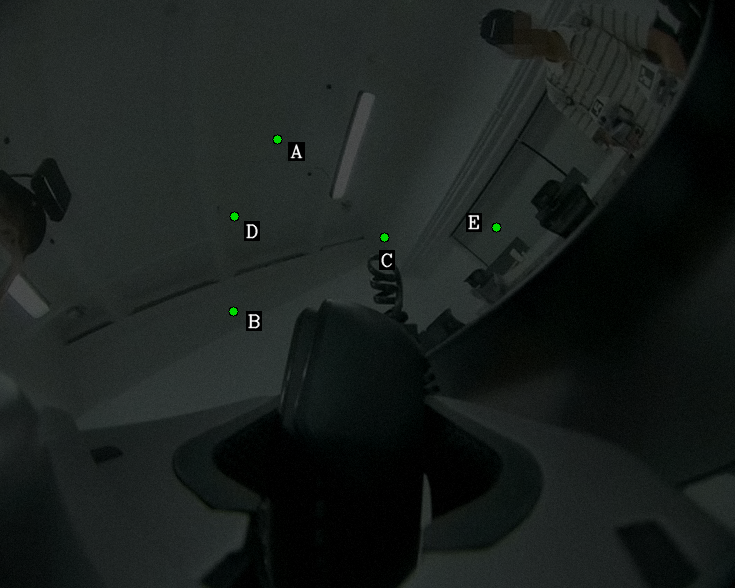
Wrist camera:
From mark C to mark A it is 2.62 meters.
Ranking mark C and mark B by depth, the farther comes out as mark C.
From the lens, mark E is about 2.96 meters away.
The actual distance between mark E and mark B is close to 3.94 meters.
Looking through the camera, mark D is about 2.18 meters away.
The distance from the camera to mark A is 1.87 meters.
